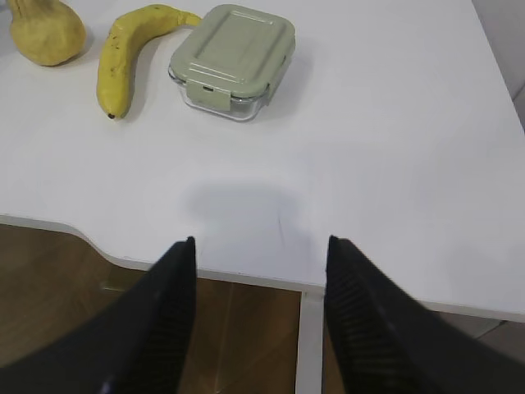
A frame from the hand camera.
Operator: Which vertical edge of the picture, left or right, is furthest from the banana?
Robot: right
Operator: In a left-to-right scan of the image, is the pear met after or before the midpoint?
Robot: before
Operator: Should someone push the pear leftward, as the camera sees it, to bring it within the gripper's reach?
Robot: no
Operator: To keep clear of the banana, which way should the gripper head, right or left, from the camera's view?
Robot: right
